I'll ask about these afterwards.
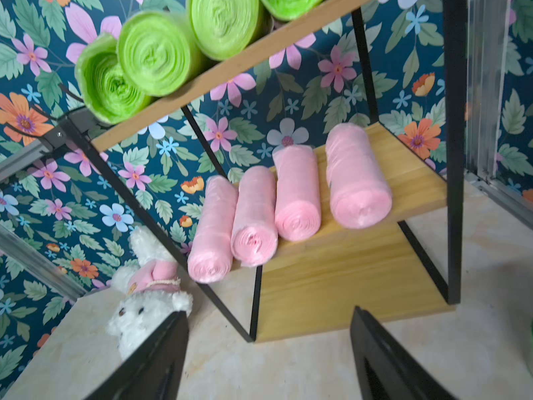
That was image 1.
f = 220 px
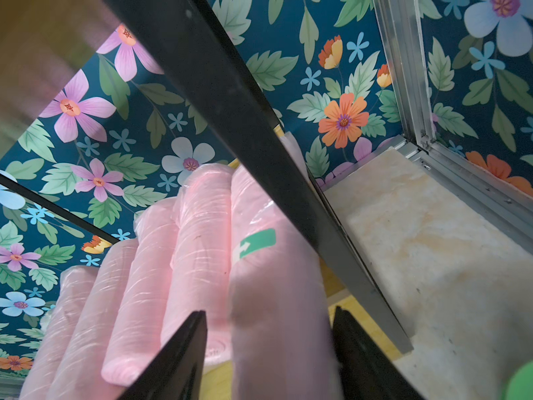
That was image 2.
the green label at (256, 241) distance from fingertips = 3.3 cm
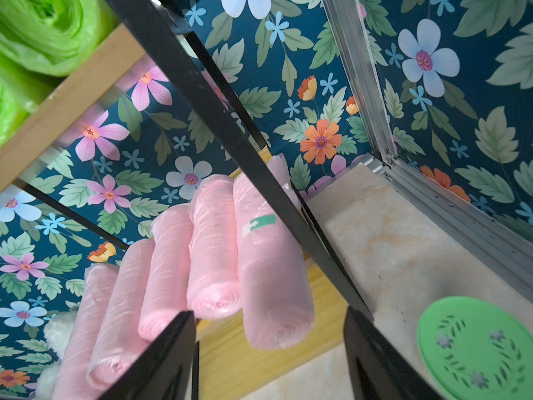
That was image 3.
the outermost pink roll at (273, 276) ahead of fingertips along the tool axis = 4.0 cm
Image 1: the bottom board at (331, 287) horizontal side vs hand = right
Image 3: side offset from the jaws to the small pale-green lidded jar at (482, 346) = 14.7 cm to the right
